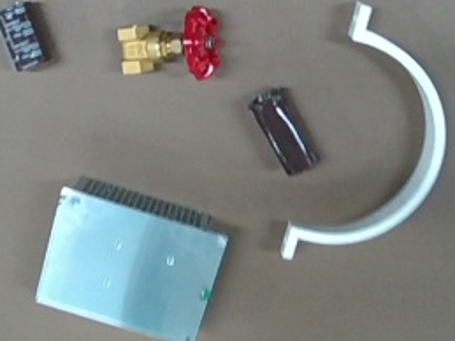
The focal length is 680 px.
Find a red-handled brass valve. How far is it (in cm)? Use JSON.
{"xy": [148, 46], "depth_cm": 49.0}
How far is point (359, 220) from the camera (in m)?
0.530
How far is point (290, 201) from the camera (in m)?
0.537
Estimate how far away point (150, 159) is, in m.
0.537
